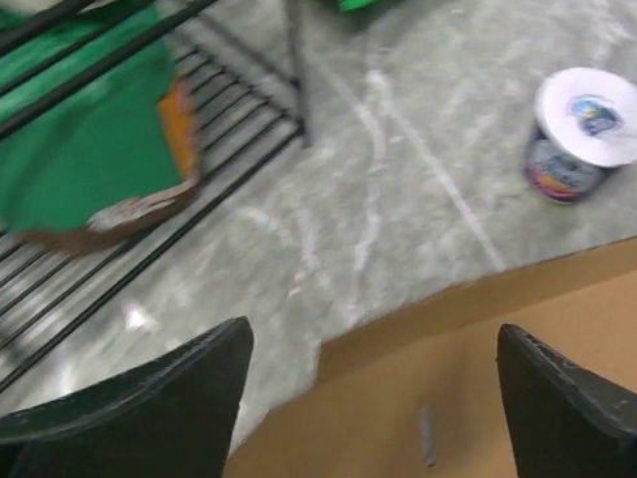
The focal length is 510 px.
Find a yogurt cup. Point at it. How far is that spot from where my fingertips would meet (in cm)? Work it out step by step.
Where the fingertips would meet: pixel (372, 334), depth ≈ 14.9 cm
Yogurt cup: pixel (595, 127), depth ≈ 30.1 cm
Ahead = object depth - fingertip depth = 30.1 - 14.9 = 15.2 cm
Right of the fingertips ≈ 12.6 cm
Down from the fingertips ≈ -10.4 cm
Total distance = sqrt(ahead^2 + right^2 + down^2) = sqrt(15.2^2 + 12.6^2 + (-10.4)^2) = 22.3 cm
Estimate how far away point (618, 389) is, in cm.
9.6
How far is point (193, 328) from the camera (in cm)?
29.4
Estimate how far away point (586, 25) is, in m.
0.43
